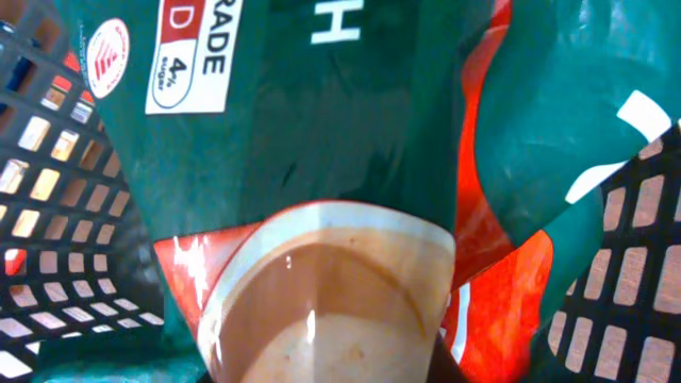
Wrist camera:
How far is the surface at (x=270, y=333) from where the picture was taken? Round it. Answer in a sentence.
The range from the camera to the surface at (x=270, y=333) is 6 centimetres.
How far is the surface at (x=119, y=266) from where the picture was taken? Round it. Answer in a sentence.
The range from the camera to the surface at (x=119, y=266) is 33 centimetres.
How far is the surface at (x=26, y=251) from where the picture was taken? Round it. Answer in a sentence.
The range from the camera to the surface at (x=26, y=251) is 27 centimetres.
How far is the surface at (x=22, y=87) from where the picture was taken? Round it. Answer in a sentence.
The range from the camera to the surface at (x=22, y=87) is 23 centimetres.
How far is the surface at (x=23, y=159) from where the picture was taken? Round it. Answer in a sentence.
The range from the camera to the surface at (x=23, y=159) is 25 centimetres.
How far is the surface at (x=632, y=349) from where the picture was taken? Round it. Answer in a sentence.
The range from the camera to the surface at (x=632, y=349) is 13 centimetres.
